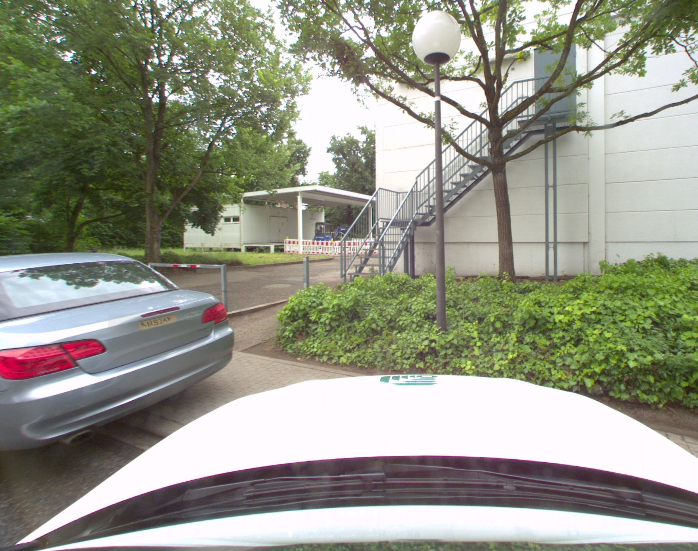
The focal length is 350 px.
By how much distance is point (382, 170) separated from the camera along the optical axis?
11.4m

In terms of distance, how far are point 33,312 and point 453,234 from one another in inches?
363

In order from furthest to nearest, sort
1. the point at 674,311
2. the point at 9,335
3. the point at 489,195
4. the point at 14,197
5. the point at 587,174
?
the point at 14,197 > the point at 489,195 > the point at 587,174 > the point at 674,311 > the point at 9,335

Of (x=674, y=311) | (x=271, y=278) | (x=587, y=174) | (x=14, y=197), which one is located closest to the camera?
(x=674, y=311)

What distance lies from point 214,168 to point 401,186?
7861 mm

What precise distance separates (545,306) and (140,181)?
54.6 ft

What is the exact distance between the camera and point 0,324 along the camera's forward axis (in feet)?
9.51

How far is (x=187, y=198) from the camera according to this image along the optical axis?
15.8 m

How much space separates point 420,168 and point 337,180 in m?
28.4

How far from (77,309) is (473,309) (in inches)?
156

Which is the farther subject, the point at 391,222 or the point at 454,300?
the point at 391,222

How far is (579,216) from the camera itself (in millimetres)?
8342

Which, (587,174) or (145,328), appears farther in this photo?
(587,174)

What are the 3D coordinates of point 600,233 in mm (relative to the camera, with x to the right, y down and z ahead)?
(6526, -1026, 8199)

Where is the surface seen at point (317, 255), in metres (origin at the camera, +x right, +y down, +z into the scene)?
(-1.80, -1.31, 22.96)

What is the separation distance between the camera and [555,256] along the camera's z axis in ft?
26.7

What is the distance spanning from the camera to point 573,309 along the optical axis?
323 centimetres

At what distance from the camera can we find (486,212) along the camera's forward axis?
31.7 ft

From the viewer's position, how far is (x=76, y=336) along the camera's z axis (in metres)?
2.69

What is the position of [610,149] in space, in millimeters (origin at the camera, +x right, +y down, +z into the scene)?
(6730, -3171, 7911)

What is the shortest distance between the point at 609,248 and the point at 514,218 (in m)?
2.49

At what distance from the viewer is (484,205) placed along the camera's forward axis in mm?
9667

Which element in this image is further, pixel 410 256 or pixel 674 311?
pixel 410 256
